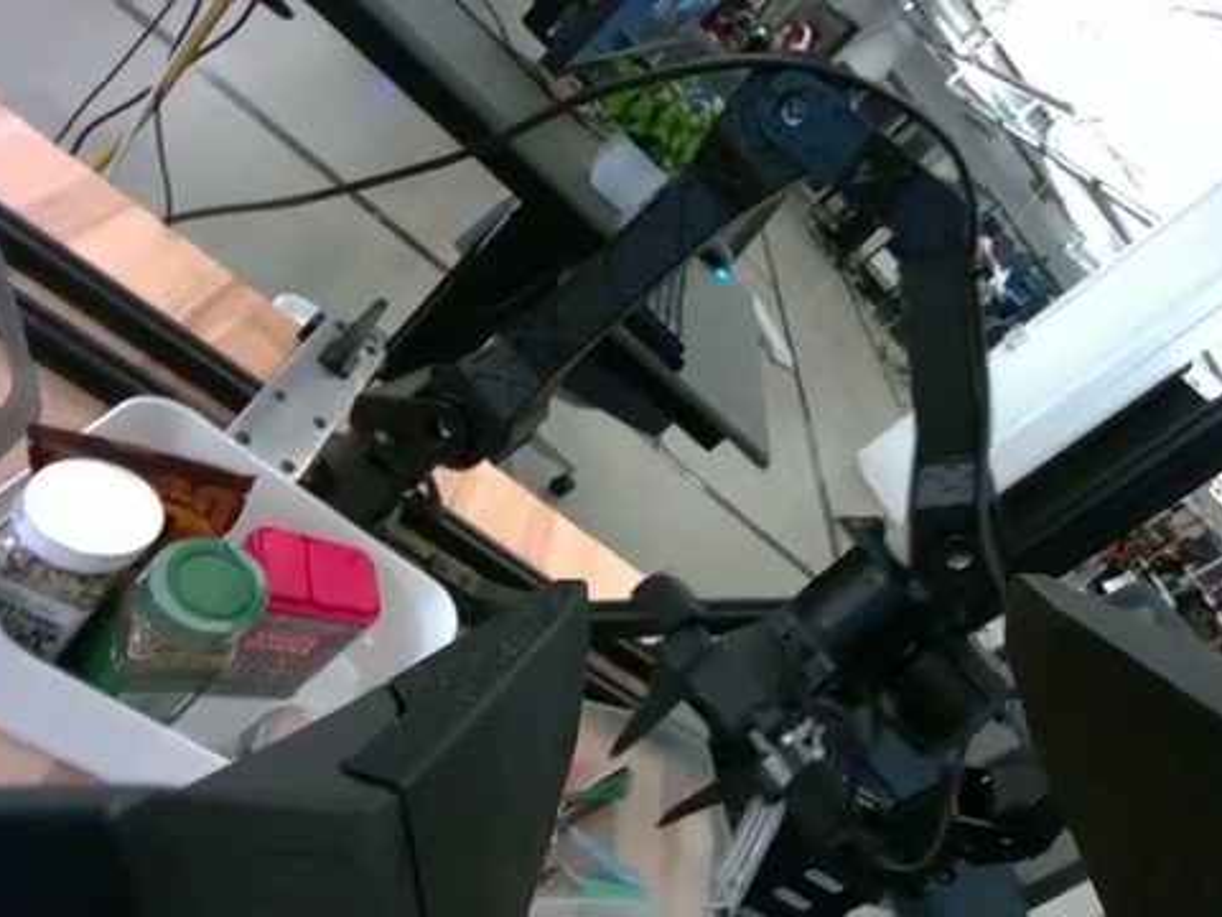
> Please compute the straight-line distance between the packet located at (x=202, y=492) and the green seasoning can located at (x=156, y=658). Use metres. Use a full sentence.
Measured in 3D, the distance from the packet located at (x=202, y=492) to the green seasoning can located at (x=156, y=658) is 0.072 metres.
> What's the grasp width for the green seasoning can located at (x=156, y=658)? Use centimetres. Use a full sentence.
The real width of the green seasoning can located at (x=156, y=658) is roughly 5.0 centimetres.
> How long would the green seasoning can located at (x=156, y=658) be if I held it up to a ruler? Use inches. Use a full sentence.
The longest visible dimension of the green seasoning can located at (x=156, y=658) is 3.1 inches.
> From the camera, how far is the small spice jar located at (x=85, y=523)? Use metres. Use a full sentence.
The z-distance from the camera to the small spice jar located at (x=85, y=523) is 0.305 metres.
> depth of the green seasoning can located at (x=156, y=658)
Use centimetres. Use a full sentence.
From the viewpoint of this photo, the green seasoning can located at (x=156, y=658) is 32.4 centimetres away.
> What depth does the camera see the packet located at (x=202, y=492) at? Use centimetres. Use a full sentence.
Along the camera's viewing axis, the packet located at (x=202, y=492) is 35.5 centimetres out.
